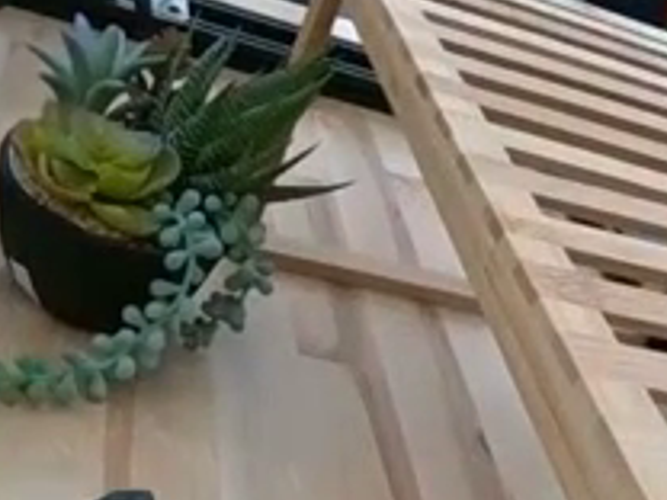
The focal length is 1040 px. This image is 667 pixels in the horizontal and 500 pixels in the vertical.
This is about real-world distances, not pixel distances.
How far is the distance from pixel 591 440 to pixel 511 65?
0.685ft

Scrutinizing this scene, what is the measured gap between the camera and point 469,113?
12.30 inches

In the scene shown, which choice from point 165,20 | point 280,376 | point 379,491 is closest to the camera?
point 379,491

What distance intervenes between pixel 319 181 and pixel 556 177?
1.152 ft

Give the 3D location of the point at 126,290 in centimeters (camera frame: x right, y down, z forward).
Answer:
(-8.2, 1.7, 41.1)

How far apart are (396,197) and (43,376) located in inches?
12.30

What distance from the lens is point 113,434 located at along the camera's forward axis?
38.7 cm

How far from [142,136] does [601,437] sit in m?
0.277

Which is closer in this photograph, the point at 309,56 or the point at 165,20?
the point at 309,56

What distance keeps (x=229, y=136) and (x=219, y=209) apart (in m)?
0.029

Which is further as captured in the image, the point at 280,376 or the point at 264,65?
the point at 264,65

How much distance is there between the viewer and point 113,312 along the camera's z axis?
42.0cm

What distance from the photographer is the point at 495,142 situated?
0.983ft

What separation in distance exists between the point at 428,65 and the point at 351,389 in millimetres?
178

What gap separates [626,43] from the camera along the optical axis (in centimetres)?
46.3

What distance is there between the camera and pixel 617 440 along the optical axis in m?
0.188

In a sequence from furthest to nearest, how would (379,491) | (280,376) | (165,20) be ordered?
1. (165,20)
2. (280,376)
3. (379,491)

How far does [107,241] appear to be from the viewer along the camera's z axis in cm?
39.6

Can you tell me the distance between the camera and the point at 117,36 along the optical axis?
1.446ft

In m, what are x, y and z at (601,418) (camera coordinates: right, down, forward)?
(0.051, 0.032, 0.194)

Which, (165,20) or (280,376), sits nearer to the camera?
(280,376)

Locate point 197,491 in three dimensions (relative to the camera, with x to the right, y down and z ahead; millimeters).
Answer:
(-50, 90, 377)

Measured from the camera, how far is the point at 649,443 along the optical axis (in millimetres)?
191
